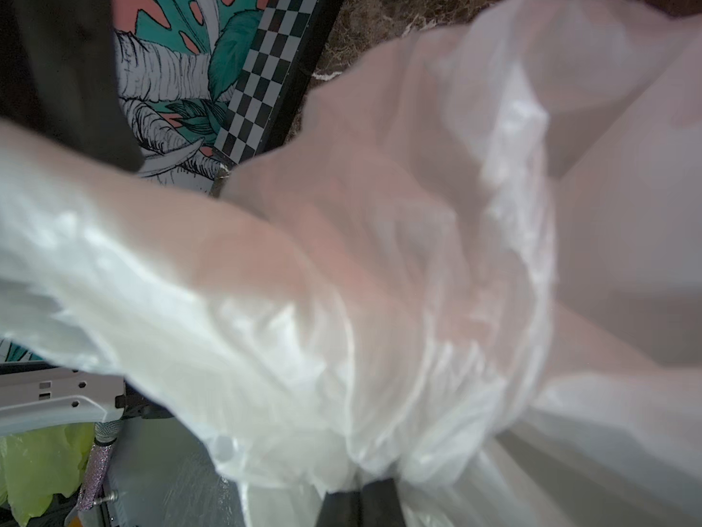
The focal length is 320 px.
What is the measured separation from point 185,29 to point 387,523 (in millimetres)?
656

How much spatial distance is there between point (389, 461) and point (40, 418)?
1.374 feet

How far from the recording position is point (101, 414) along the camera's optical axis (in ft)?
1.17

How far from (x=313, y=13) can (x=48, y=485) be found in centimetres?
91.1

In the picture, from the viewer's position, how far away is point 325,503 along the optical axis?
0.219 ft

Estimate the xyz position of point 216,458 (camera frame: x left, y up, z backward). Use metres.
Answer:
(0.037, -0.050, -0.088)

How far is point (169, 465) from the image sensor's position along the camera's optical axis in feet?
1.87

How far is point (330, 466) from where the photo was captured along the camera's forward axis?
0.260 ft

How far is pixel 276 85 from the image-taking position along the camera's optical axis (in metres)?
0.48

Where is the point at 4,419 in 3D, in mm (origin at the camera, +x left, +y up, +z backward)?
(333, -140, -310)

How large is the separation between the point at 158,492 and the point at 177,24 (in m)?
0.74

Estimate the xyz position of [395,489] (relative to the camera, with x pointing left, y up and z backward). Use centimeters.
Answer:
(-1.0, -4.8, -7.2)

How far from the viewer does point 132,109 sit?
52.0 cm

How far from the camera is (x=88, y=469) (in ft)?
2.25

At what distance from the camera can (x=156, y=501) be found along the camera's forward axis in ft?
1.90

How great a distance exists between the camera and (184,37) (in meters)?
0.52

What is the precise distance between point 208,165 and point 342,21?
1.151ft

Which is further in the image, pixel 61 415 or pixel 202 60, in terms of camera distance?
pixel 202 60

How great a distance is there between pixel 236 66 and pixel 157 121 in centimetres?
16.6
